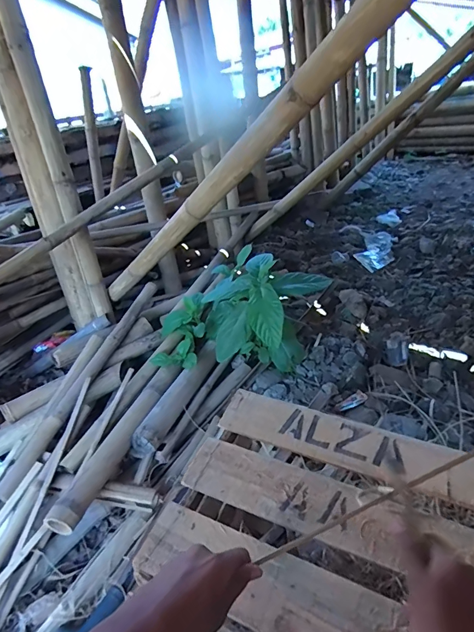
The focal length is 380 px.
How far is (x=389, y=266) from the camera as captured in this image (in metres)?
1.917

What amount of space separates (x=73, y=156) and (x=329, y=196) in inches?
69.51

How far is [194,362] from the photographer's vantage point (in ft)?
4.104

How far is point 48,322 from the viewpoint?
1.566m

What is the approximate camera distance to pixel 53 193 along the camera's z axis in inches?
50.42

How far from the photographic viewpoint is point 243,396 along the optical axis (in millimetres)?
726

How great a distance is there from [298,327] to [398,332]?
1.260 ft

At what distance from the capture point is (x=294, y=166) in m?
2.663

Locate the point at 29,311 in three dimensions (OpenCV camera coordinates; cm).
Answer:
(-82.4, -1.6, 150.3)

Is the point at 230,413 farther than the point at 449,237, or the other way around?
the point at 449,237

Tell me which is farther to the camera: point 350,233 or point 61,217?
point 350,233

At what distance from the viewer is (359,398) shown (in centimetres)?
123.5

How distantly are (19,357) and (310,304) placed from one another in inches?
48.69

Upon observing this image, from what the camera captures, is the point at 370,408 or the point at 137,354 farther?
the point at 137,354

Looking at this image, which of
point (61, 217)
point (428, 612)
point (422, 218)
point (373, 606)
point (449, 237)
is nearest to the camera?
point (428, 612)

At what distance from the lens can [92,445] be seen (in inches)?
40.83

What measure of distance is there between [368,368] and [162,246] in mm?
830

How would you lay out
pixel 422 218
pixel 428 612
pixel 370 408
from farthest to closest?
pixel 422 218
pixel 370 408
pixel 428 612

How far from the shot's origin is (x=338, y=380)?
1.325 metres

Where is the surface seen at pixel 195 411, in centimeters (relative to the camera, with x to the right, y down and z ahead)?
(-12.9, 29.5, 116.8)

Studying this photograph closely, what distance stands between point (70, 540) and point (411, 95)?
1751 millimetres

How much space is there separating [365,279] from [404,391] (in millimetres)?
717

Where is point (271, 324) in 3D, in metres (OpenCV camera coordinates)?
(0.108, 0.027, 1.189)
